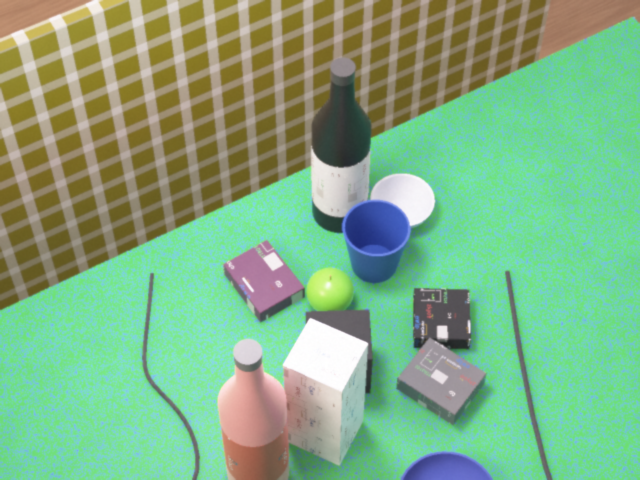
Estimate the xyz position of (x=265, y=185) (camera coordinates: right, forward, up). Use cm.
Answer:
(-9.0, 228.3, 9.0)

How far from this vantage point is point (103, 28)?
1.797 metres

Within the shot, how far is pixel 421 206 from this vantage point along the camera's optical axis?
188.5 cm

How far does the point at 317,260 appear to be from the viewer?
1847 millimetres

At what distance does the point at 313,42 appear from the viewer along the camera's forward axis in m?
2.056

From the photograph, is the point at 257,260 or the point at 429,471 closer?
the point at 429,471

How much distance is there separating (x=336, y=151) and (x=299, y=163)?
0.571 metres

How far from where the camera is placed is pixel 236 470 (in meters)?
1.604

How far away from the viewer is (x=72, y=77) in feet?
6.028

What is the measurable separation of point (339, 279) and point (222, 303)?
0.534 feet

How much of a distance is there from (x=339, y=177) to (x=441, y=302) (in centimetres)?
20.9

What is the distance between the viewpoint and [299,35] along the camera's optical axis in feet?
6.646

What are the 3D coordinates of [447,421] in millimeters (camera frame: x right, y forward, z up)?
(159, 1714, -226)

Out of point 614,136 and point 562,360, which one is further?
point 614,136

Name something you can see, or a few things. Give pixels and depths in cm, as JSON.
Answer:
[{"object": "cup", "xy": [375, 236], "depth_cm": 184.3}]

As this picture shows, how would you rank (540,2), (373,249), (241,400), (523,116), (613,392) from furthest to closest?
(540,2), (523,116), (373,249), (613,392), (241,400)

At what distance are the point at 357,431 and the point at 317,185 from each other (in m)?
0.327

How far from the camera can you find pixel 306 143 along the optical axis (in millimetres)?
2252
